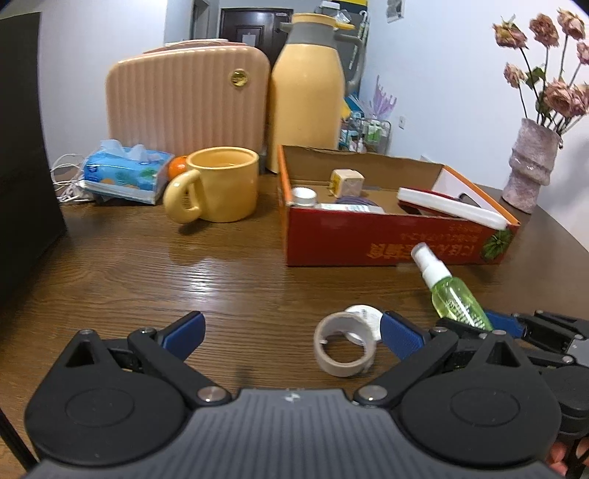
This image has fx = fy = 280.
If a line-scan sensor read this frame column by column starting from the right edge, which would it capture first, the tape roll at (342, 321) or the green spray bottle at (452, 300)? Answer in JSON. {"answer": "the green spray bottle"}
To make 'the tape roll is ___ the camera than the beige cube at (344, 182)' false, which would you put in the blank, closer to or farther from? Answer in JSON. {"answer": "farther from"}
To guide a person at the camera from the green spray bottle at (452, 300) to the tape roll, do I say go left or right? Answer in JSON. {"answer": "left"}
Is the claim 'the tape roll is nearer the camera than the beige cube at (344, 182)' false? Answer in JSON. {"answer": "no"}
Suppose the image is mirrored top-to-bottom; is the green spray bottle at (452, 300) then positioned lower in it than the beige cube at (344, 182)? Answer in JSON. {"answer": "no"}
